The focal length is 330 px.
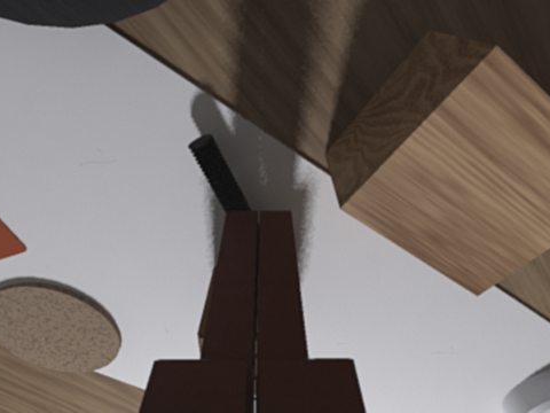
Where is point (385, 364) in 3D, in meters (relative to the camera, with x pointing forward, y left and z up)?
(0.238, -0.078, -0.111)

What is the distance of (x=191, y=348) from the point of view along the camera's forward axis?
23.2 cm

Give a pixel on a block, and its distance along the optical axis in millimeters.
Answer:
(470, 164), 107 millimeters

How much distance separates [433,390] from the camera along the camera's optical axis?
0.834 ft

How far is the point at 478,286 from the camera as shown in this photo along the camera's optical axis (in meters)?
0.135

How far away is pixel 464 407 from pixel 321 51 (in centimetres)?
28.8

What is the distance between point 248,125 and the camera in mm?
147

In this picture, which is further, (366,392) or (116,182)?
(366,392)

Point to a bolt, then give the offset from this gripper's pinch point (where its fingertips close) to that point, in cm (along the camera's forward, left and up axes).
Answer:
(219, 174), offset (-0.9, 1.7, 2.5)

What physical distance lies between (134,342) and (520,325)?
9.97 inches

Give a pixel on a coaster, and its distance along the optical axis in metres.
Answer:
(52,327), 0.216 metres

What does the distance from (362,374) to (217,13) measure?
24.4 centimetres

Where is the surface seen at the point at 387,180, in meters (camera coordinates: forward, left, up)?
(0.110, -0.037, 0.008)

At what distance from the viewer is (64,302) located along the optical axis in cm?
20.3

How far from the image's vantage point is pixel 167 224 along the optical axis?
176 mm

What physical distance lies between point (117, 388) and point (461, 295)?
10.34 inches

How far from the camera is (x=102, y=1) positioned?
109 mm

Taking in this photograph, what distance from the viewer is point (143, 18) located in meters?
0.127
